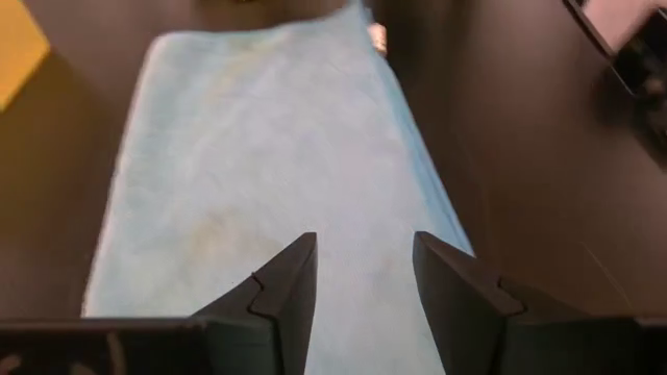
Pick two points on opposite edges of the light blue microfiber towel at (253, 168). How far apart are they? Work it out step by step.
Real size ≈ 24.4 cm
Edge pixels: (124, 138), (456, 217)
Apparent size = √((456 − 124)² + (217 − 138)²) = 341 px
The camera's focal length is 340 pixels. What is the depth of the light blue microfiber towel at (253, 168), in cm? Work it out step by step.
Depth = focal length × real size / apparent size = 340 × 24.4 / 341 = 24.3 cm
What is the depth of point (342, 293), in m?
0.182
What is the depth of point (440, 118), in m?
0.252
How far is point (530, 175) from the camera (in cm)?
21.9
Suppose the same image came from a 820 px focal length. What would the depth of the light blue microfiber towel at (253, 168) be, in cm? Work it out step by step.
Depth = focal length × real size / apparent size = 820 × 24.4 / 341 = 58.7 cm
